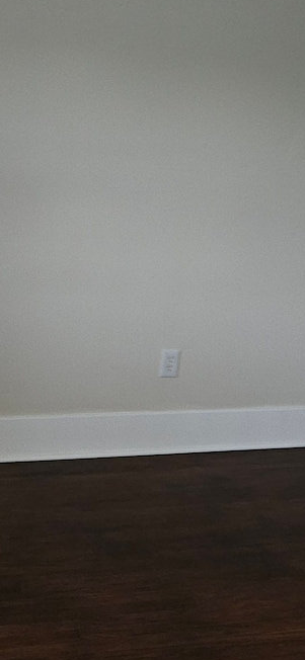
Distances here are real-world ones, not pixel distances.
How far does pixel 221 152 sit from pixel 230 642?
6.52 feet

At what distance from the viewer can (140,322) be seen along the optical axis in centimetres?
425

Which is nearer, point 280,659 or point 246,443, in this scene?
point 280,659

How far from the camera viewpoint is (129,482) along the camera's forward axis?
407 centimetres

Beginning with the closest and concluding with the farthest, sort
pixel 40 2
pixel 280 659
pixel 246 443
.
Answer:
pixel 280 659, pixel 40 2, pixel 246 443

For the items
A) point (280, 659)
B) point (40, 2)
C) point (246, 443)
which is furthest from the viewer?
point (246, 443)

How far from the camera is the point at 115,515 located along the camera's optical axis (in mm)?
3759

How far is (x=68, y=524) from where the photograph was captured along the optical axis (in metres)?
3.66

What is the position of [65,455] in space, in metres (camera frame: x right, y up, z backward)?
(-0.35, -0.49, -4.26)

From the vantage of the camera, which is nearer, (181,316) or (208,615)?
(208,615)

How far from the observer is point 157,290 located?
167 inches

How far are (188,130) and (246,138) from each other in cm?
25

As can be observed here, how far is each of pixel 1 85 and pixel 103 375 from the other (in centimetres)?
122

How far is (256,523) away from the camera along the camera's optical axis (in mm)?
3772

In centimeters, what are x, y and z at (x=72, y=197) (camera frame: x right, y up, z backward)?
(-31, 52, -404)

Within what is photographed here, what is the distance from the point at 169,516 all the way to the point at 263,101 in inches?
66.6

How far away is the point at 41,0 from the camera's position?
383cm

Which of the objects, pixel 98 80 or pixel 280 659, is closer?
pixel 280 659

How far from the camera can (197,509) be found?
12.7 ft

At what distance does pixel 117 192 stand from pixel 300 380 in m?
1.18

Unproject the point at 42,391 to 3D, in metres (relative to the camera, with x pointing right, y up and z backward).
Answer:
(-0.43, -0.24, -4.18)

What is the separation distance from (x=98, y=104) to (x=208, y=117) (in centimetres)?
46

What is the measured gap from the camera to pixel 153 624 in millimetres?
3055
